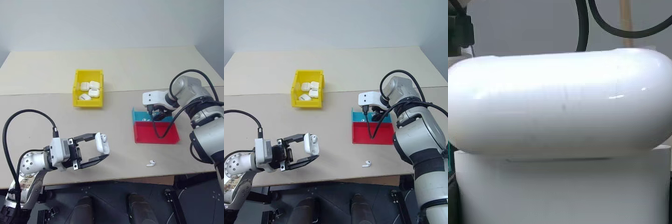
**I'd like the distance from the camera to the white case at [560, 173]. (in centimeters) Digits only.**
8.6

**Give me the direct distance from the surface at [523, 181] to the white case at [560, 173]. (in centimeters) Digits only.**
0.8

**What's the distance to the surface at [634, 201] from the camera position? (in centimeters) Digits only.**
8.6

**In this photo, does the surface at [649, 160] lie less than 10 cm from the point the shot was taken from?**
yes

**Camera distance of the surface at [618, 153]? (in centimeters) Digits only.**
8.0

